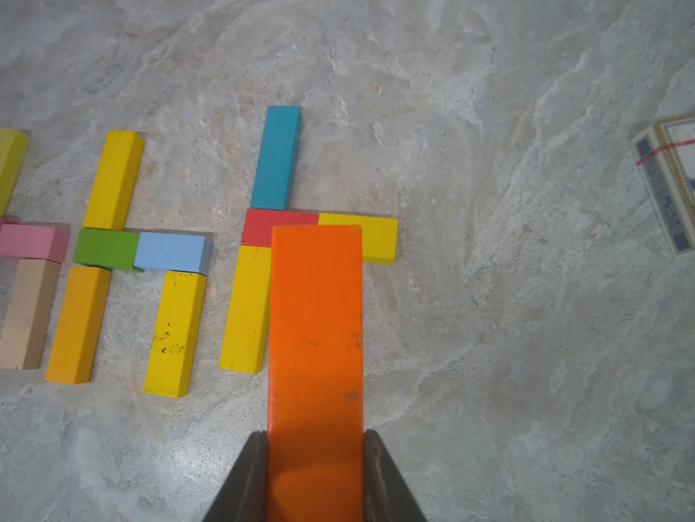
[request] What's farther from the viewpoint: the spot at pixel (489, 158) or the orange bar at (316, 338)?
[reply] The spot at pixel (489, 158) sits farther back.
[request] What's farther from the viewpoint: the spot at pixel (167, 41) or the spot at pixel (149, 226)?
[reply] The spot at pixel (167, 41) sits farther back.
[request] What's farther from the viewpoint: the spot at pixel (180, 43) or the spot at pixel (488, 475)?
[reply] The spot at pixel (180, 43) sits farther back.
